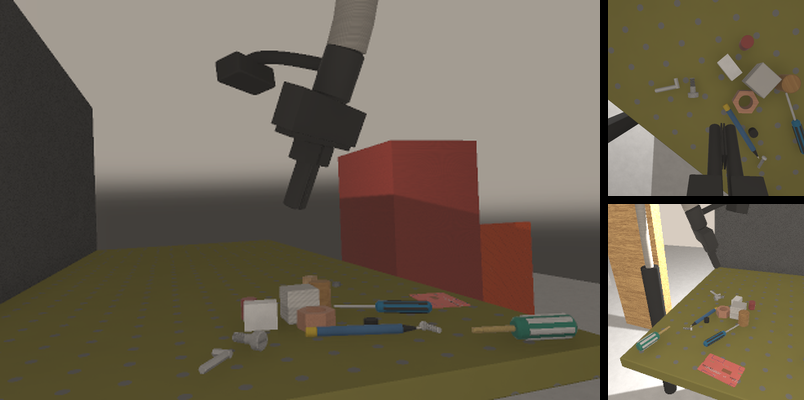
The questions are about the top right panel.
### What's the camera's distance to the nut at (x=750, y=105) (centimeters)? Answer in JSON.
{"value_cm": 26.2}

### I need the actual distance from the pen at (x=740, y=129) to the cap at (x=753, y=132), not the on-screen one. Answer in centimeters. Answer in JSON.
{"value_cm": 2.3}

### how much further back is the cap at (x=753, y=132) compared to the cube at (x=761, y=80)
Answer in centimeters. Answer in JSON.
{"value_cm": 4.3}

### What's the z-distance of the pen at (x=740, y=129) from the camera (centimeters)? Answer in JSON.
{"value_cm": 27.5}

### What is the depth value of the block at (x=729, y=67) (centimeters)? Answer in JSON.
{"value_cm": 23.9}

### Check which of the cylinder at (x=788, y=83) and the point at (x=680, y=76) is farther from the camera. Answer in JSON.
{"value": "point at (x=680, y=76)"}

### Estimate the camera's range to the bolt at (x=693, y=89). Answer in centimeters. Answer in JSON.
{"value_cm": 26.6}

